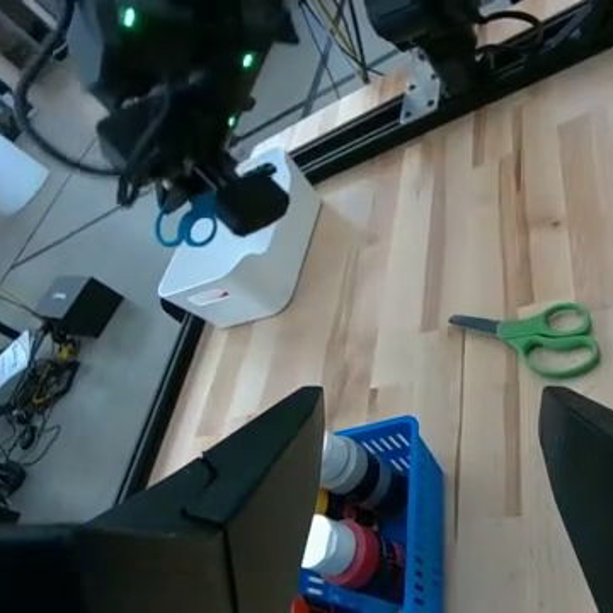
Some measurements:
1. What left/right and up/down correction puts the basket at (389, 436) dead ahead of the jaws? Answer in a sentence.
In the plane normal to the approach direction, the tool must move to align with the basket at (389, 436) by 0.8 cm left and 14.5 cm down.
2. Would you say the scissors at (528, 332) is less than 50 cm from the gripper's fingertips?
Yes
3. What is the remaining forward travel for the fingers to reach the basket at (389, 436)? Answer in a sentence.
Only counting the approach direction, the basket at (389, 436) is forward of the fingertip plane by 21.5 cm.
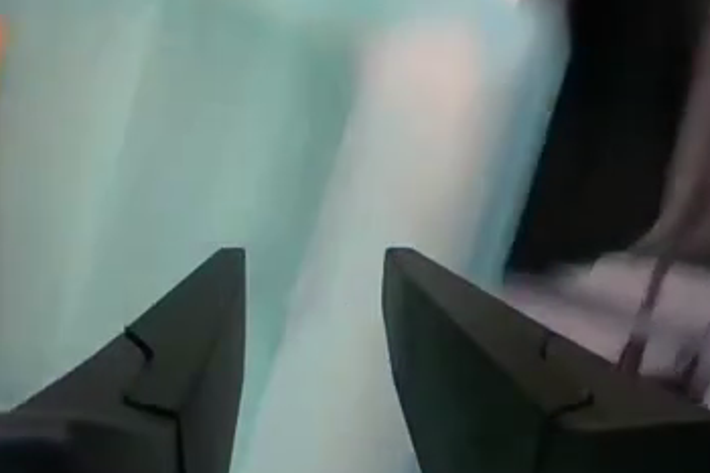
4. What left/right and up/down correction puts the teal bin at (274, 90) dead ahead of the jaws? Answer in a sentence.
In the plane normal to the approach direction, the tool must move to align with the teal bin at (274, 90) by 0.6 cm left and 0.6 cm up.
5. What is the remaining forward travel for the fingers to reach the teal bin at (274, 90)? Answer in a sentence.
Only counting the approach direction, the teal bin at (274, 90) is forward of the fingertip plane by 10.2 cm.
